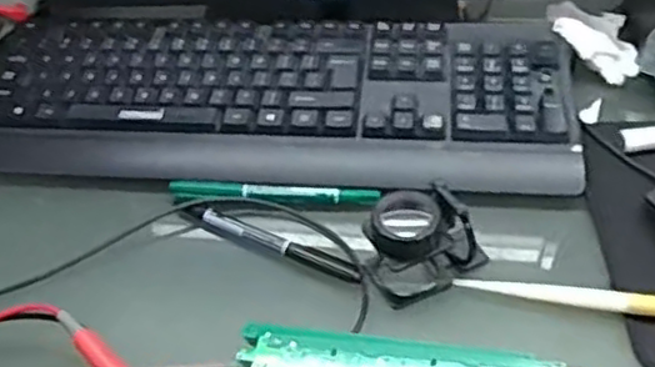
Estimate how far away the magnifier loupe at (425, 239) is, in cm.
45.8
